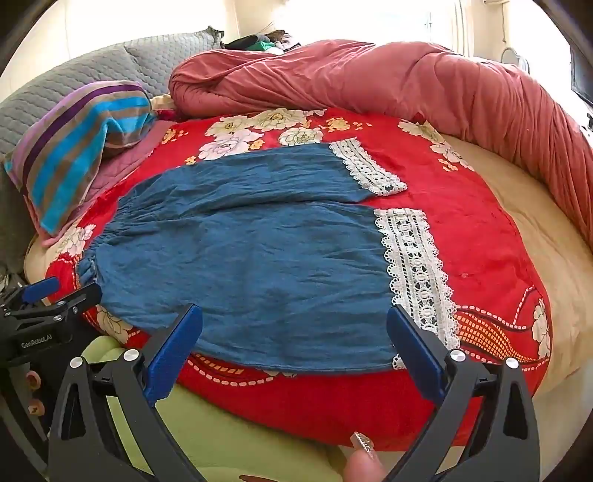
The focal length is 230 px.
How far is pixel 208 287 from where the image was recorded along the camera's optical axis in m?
0.227

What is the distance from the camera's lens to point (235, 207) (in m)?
0.313

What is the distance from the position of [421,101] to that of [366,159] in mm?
361

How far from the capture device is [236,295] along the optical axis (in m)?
0.216

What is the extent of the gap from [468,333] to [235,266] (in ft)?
0.825

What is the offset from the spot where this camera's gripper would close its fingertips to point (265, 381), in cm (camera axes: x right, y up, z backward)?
(-2.7, -8.3, -4.2)

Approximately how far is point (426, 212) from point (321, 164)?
20.6cm

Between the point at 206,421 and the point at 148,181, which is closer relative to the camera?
the point at 206,421

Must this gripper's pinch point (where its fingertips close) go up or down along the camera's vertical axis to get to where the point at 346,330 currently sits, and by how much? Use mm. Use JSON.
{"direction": "down", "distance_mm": 39}

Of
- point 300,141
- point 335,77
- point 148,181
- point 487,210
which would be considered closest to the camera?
point 487,210

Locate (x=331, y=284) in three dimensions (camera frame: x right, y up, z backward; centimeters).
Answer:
(3.5, -3.9, -21.7)

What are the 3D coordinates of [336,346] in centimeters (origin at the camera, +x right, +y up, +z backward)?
(3.6, -8.7, -17.8)

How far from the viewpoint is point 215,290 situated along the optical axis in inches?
8.76

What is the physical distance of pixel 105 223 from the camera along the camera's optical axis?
34.9 cm

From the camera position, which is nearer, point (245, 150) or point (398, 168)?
point (398, 168)

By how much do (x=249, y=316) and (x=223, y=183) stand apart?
24.5cm

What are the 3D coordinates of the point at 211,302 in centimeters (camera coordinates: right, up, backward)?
(-8.4, -5.9, -21.4)

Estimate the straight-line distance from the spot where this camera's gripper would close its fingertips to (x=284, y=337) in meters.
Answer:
0.075

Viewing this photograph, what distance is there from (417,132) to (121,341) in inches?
29.05

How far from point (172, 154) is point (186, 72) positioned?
1.454 ft

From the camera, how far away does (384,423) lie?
137 millimetres

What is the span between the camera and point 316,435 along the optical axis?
0.149 metres

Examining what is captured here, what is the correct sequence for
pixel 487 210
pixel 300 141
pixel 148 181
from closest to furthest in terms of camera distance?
pixel 487 210 → pixel 148 181 → pixel 300 141

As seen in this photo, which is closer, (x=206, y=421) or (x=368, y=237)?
(x=206, y=421)

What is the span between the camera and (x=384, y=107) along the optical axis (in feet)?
1.754

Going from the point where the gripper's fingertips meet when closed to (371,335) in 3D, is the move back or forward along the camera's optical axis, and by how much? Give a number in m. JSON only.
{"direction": "forward", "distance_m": 0.049}

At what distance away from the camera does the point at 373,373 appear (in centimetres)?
16.3
